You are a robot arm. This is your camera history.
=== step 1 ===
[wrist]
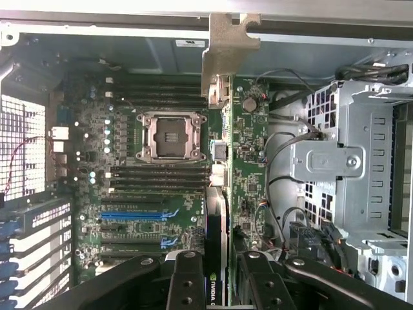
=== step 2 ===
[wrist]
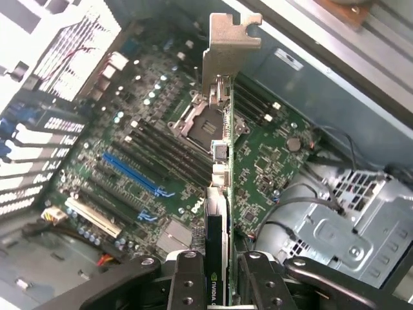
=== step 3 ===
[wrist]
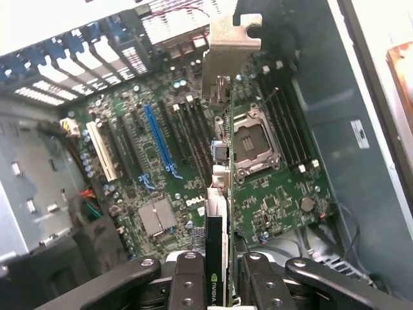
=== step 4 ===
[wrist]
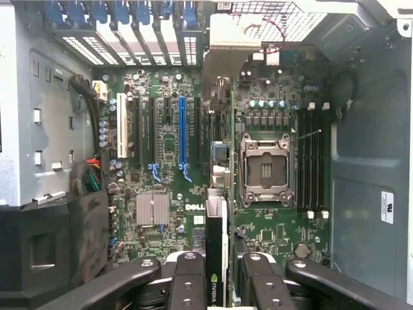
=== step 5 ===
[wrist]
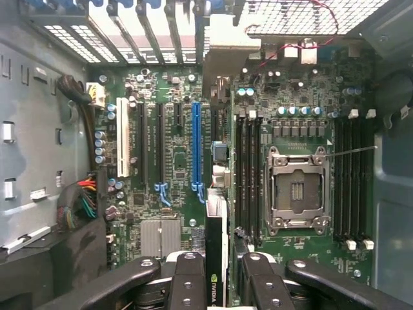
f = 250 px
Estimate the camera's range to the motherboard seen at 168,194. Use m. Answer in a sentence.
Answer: It's about 0.291 m away.
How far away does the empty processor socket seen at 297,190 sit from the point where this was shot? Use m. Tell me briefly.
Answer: Close to 0.293 m.
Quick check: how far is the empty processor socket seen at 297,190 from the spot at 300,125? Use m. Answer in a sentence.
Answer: It comes to 0.076 m.
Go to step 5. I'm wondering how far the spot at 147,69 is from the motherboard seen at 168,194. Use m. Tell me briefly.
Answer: Approximately 0.142 m.
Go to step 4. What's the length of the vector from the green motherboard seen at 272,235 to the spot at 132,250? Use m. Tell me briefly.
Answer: Somewhere around 0.197 m.
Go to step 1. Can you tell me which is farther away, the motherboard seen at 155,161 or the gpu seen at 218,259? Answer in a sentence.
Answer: The motherboard, it's more distant.
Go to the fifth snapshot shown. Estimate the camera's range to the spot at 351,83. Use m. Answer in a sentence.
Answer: The depth is 0.293 m.
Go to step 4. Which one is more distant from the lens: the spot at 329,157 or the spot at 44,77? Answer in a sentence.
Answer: The spot at 329,157, it's more distant.
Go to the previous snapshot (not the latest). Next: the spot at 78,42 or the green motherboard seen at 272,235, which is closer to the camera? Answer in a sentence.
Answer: That's the spot at 78,42.
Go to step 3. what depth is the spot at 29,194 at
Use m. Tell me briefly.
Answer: Roughly 0.248 m from the viewpoint.
